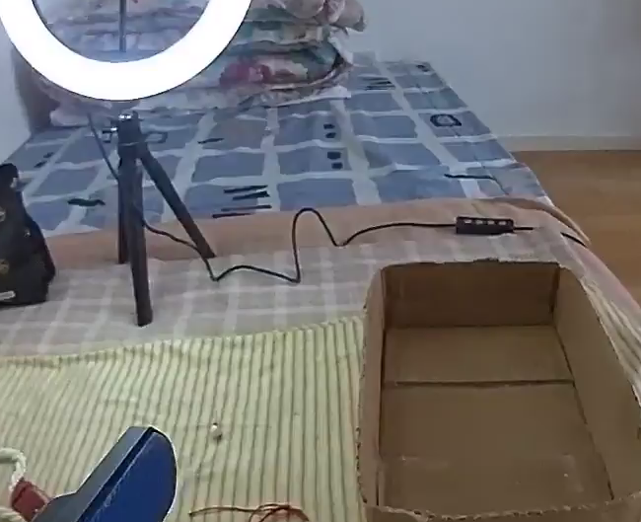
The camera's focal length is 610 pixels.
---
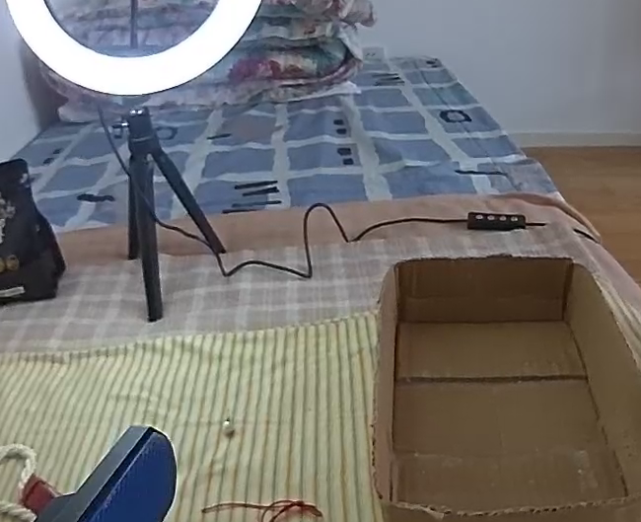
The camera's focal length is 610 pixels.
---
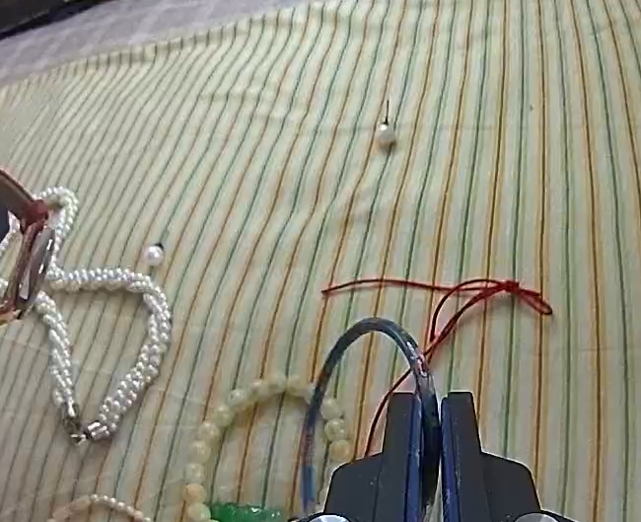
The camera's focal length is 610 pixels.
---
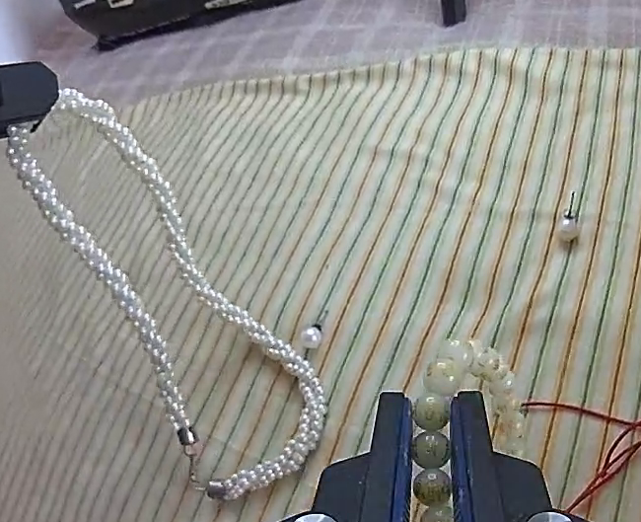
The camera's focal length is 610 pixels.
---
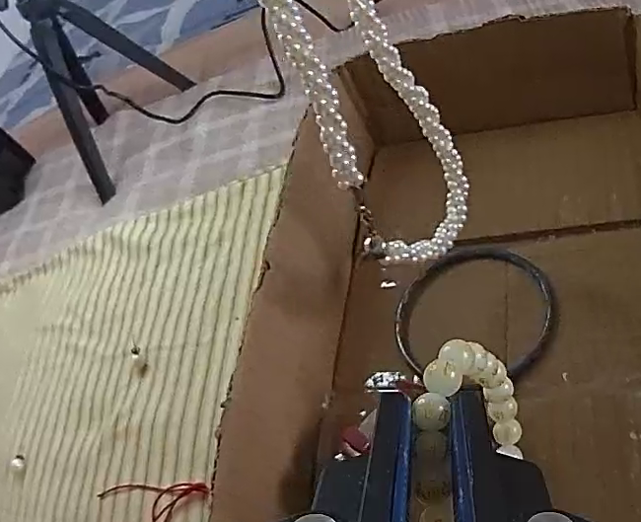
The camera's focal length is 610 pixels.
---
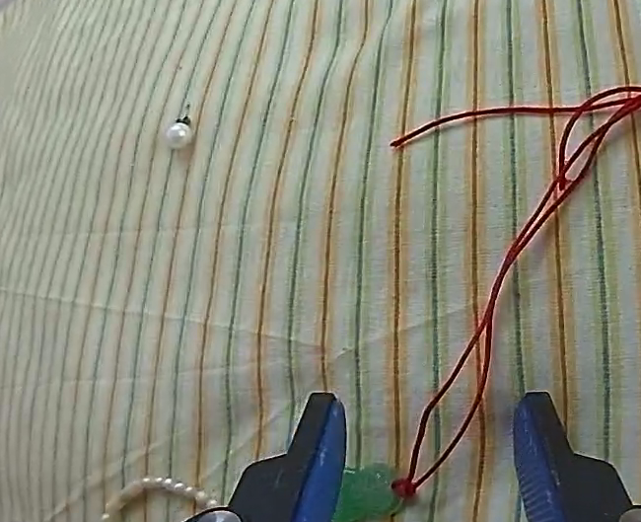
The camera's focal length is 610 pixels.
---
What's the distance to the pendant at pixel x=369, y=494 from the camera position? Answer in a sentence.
The pendant at pixel x=369, y=494 is at a depth of 12.5 cm.
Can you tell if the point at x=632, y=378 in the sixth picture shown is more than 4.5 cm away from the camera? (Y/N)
Y
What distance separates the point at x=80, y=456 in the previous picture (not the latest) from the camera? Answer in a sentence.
The estimated depth of the point at x=80, y=456 in the previous picture (not the latest) from the camera is 30.7 cm.
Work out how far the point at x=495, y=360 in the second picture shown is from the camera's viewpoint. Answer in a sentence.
The camera sees the point at x=495, y=360 in the second picture shown at a depth of 47.2 cm.
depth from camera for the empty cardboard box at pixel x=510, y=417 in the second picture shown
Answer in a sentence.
In camera coordinates, the empty cardboard box at pixel x=510, y=417 in the second picture shown has a depth of 41.4 cm.
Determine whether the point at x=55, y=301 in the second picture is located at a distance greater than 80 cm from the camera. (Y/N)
N
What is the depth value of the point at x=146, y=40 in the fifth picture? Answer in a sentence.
The distance between the camera and the point at x=146, y=40 in the fifth picture comes out to 68.4 cm.
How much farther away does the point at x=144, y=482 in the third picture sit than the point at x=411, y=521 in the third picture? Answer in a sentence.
Along the optical axis, the point at x=144, y=482 in the third picture is offset behind the point at x=411, y=521 in the third picture by 11.4 cm.
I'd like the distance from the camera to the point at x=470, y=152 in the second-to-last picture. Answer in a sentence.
The point at x=470, y=152 in the second-to-last picture is at a depth of 31.2 cm.
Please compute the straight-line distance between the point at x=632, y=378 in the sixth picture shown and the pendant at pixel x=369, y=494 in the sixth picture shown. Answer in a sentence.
The estimated distance from the pendant at pixel x=369, y=494 in the sixth picture shown to the point at x=632, y=378 in the sixth picture shown is 6.1 cm.
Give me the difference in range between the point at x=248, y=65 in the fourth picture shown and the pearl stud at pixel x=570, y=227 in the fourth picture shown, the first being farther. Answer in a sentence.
The point at x=248, y=65 in the fourth picture shown is farther from the camera than the pearl stud at pixel x=570, y=227 in the fourth picture shown by 17.2 cm.
